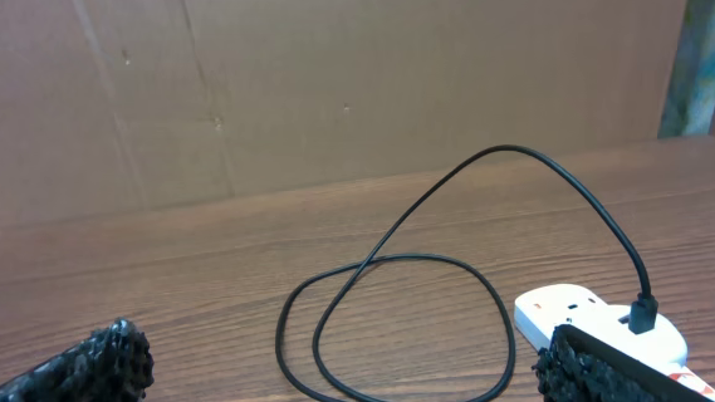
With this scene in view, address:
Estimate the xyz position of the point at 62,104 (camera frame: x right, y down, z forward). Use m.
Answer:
(-0.428, -0.139, 0.577)

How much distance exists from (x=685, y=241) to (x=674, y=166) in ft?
0.631

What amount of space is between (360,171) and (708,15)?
21.64 inches

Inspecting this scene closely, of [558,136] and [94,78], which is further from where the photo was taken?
[558,136]

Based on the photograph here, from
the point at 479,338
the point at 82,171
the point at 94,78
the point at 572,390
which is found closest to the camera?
the point at 572,390

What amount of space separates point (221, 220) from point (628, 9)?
24.76 inches

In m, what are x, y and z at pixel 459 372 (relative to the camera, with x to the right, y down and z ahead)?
(0.074, 0.125, 0.300)

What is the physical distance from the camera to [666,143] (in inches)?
23.82

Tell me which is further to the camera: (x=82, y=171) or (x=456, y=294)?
(x=82, y=171)

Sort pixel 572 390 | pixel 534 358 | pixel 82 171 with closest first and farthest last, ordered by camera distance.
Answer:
pixel 572 390 < pixel 534 358 < pixel 82 171

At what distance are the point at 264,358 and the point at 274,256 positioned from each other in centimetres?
15.2

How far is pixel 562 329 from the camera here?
9.1 centimetres

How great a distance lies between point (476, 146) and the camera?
62.3 centimetres

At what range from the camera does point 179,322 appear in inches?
15.31

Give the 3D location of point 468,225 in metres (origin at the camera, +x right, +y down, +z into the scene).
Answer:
(0.128, 0.028, 0.477)

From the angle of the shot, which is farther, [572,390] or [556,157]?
[556,157]

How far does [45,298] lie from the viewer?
1.488 feet

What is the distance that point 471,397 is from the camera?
28.1cm

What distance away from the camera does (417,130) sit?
2.001 feet

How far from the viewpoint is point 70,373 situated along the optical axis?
69mm

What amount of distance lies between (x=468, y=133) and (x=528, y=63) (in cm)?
12.6

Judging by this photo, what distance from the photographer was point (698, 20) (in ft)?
1.929

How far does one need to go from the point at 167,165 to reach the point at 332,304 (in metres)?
0.390
